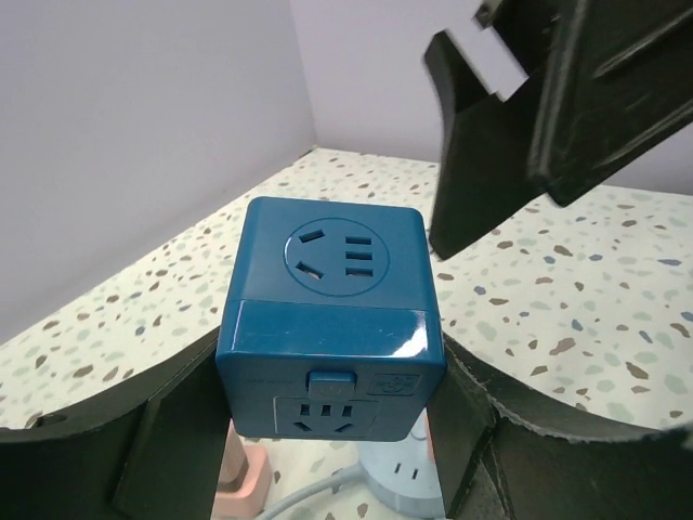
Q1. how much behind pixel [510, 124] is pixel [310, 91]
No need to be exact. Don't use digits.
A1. Sixty-eight centimetres

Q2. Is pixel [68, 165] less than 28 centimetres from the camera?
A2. No

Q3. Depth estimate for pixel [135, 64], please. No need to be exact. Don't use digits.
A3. Fifty-nine centimetres

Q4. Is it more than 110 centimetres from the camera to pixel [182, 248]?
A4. No

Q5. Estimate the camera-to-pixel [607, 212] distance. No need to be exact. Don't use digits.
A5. Fifty-six centimetres

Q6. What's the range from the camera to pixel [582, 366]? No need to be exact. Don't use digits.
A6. Thirty-seven centimetres

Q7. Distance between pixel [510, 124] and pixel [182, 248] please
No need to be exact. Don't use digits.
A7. Fifty-six centimetres

